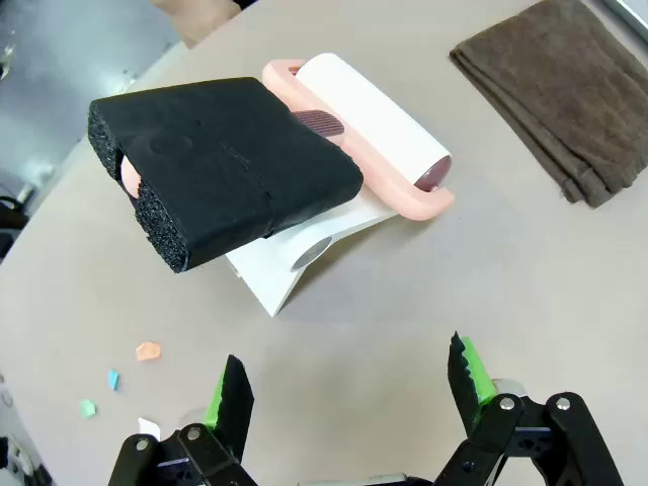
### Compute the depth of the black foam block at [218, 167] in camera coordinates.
As far as I can tell, the black foam block at [218, 167] is 4.5 in from the camera.

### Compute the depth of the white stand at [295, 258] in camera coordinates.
As far as I can tell, the white stand at [295, 258] is 6.1 in from the camera.

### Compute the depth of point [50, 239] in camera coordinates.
As far as I can tell, point [50, 239] is 11.4 in from the camera.

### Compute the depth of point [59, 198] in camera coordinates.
As far as I can tell, point [59, 198] is 11.5 in from the camera.

